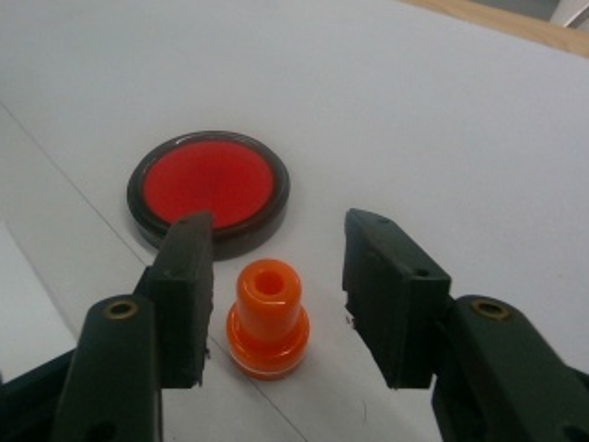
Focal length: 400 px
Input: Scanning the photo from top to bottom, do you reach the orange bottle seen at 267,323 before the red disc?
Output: no
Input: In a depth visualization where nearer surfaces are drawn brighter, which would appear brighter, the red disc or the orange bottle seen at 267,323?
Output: the orange bottle
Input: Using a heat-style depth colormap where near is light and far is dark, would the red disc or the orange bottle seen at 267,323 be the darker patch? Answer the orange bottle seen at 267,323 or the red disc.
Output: the red disc
